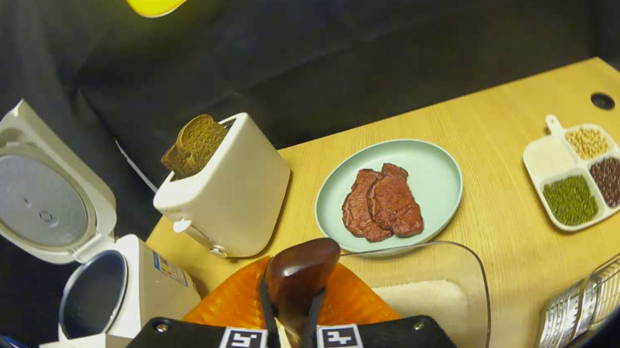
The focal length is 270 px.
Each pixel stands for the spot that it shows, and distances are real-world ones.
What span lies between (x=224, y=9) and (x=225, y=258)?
501mm

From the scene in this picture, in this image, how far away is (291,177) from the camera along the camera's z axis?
0.504 m

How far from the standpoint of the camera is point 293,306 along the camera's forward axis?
102 millimetres

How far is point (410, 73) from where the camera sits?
395mm

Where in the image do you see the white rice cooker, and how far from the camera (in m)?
(121, 289), 0.190 m

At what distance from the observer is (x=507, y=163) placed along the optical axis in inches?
11.03

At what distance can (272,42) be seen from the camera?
0.409 m

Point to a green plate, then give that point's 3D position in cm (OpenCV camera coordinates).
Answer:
(435, 173), at (17.3, 0.3, 33.7)

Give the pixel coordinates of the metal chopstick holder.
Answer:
(592, 306)

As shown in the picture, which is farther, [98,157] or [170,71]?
[98,157]

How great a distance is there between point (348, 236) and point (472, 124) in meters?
0.274

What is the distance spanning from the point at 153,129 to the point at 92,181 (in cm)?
42.9

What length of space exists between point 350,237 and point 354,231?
1.2cm

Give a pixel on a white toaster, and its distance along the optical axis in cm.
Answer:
[233, 190], 34.9 cm

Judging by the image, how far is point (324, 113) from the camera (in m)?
0.503

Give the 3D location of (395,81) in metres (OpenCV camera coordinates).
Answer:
(0.151, -0.177, 0.416)

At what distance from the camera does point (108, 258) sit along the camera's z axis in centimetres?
24.0

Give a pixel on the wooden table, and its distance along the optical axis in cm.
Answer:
(501,231), 23.4 cm

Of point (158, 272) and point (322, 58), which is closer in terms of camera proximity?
point (158, 272)

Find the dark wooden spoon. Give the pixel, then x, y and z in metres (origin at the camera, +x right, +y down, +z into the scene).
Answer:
(301, 268), at (-0.003, 0.042, 0.098)

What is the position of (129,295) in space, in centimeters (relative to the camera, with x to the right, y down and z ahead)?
(-16.6, 14.0, 18.4)

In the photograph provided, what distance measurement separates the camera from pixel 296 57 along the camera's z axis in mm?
423

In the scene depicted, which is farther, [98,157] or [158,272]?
[98,157]
